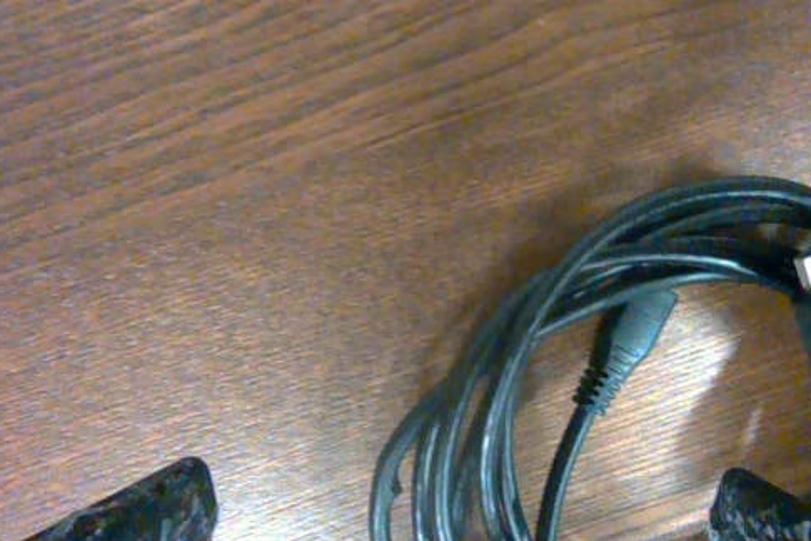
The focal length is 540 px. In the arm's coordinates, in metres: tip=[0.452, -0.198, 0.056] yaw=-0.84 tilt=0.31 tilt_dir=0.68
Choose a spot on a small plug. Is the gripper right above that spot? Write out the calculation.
Small plug: pixel (631, 326)
Going straight down, the gripper lands at: (469, 400)
Error right in the picture ≈ 0.043 m
Error up in the picture ≈ 0.021 m
Picture right, in the arm's axes = (cos(yaw), sin(yaw)) = (cos(-0.84), sin(-0.84)) = (0.667, -0.745)
Picture up, in the arm's axes = (-sin(yaw), cos(yaw)) = (0.745, 0.667)
Move = error right × picture right + error up × picture up = 0.043 × (0.667, -0.745) + 0.021 × (0.745, 0.667) = (0.044, -0.018) m
Goal = tip + move = (0.452, -0.198) + (0.044, -0.018) = (0.496, -0.216) m
Distance to move = √(0.044² + (-0.018)²) = 0.048 m
Lined up (within 0.02 m)? 0.048 ≥ 0.02, so no
